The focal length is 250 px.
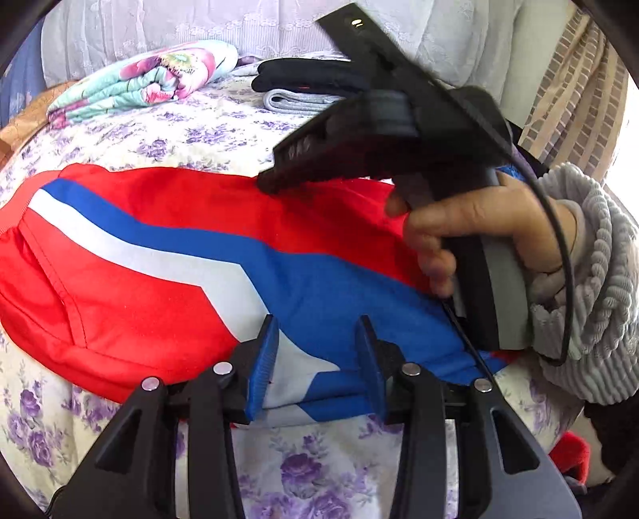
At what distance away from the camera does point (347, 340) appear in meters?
0.11

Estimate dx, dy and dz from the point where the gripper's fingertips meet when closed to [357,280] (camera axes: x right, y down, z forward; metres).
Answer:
(0.023, -0.025, 0.006)

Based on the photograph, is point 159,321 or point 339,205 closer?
point 159,321

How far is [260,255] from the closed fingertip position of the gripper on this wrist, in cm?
5.0

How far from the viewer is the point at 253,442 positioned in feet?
0.25

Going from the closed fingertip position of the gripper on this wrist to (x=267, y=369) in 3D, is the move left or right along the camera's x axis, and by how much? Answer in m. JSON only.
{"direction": "left", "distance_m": 0.019}

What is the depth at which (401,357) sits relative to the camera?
85 millimetres

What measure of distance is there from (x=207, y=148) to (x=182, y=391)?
247 millimetres

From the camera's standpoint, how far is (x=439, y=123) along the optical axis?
7.3 cm

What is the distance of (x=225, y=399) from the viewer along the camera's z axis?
0.07 meters

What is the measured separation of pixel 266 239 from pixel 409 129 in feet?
0.33

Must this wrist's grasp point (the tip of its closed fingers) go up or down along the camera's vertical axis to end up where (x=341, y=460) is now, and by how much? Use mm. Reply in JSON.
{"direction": "down", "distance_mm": 45}

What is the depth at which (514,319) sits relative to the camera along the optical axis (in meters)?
0.09

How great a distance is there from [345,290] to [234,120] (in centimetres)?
30.7

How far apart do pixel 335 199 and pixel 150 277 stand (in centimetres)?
13.5

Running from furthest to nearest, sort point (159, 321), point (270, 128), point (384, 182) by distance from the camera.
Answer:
point (270, 128), point (384, 182), point (159, 321)

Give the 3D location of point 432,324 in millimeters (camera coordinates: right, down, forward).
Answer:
(64, 34, 123)

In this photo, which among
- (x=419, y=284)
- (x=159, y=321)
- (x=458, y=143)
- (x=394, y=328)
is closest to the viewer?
(x=458, y=143)

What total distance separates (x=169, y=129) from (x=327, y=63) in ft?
1.19

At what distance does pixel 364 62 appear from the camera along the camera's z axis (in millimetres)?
87

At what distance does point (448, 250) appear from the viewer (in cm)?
11.3

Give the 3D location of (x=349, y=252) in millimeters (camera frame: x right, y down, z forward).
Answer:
(20, -6, 149)

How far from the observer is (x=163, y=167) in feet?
0.51

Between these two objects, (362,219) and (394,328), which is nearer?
(394,328)

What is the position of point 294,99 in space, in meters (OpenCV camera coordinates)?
(-0.039, -0.288, 0.364)

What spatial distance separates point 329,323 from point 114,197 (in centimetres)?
15.5

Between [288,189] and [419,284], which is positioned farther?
[288,189]
